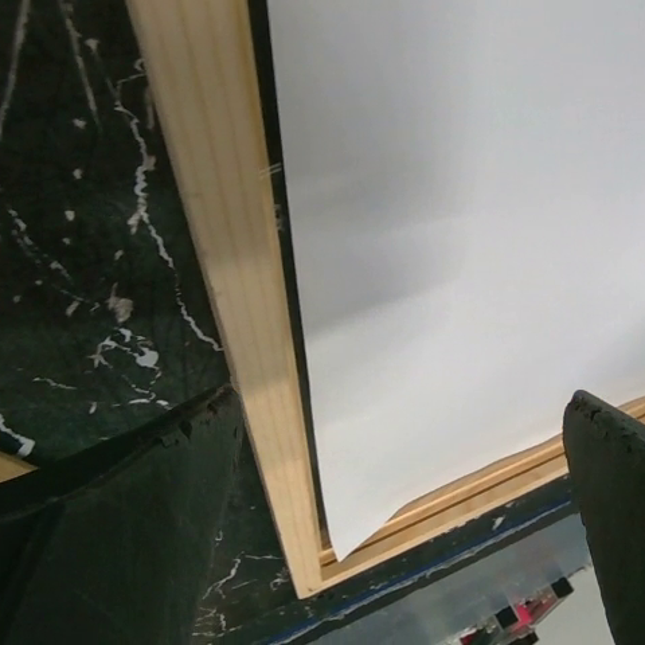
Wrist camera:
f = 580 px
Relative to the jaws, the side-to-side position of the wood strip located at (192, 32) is 34 millimetres to the left.
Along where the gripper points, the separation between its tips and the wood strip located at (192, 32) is 19 millimetres.
